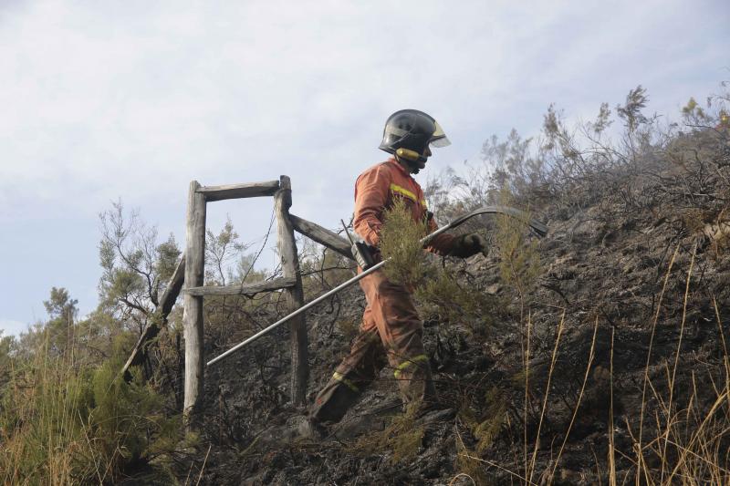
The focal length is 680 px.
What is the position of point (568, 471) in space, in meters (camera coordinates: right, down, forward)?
(1.04, 1.17, 3.48)

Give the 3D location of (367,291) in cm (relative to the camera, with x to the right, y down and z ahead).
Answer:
(2, 34, 484)

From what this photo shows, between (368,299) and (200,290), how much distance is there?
223 cm

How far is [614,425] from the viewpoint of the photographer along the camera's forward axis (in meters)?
3.78

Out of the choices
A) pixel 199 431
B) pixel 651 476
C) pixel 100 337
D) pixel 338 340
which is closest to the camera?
pixel 651 476

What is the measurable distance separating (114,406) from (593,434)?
10.7ft

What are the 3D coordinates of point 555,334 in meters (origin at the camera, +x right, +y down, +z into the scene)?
(1.41, 0.67, 5.02)

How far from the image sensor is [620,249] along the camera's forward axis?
252 inches

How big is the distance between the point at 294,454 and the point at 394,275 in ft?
5.20

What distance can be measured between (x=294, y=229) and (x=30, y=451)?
2901 mm

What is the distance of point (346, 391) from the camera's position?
16.2 ft

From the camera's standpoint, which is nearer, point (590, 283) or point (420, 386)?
point (420, 386)

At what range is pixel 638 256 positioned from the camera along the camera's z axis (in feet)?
19.6

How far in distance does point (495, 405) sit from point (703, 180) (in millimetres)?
3665

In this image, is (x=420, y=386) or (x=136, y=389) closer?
(x=420, y=386)

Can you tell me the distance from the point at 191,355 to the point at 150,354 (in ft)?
4.41

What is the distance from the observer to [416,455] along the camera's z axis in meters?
4.08

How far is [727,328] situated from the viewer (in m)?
4.55

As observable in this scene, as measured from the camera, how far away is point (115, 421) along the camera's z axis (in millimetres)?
4836

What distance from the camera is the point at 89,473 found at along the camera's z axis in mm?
4676

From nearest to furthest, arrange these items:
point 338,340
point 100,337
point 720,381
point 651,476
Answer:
point 651,476 < point 720,381 < point 338,340 < point 100,337

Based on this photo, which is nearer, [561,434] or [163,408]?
[561,434]

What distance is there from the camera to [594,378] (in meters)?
4.09
